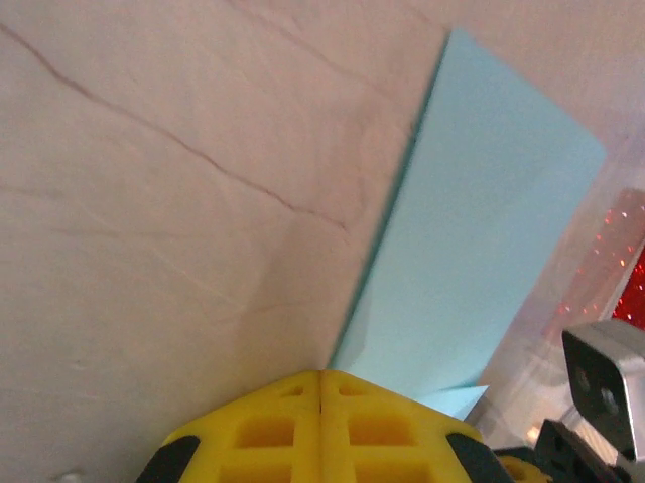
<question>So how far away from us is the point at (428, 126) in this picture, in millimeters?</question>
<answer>Looks like 89 mm.</answer>
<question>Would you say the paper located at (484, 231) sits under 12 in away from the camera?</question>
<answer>yep</answer>
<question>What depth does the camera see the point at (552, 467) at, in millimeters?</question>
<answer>I'd estimate 173 mm.</answer>
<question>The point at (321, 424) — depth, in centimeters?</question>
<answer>Looks like 6.6 cm.</answer>
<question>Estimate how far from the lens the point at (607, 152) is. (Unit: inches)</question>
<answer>Estimated at 7.7 in.</answer>
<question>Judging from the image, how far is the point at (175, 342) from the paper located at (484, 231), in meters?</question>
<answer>They're about 0.102 m apart.</answer>
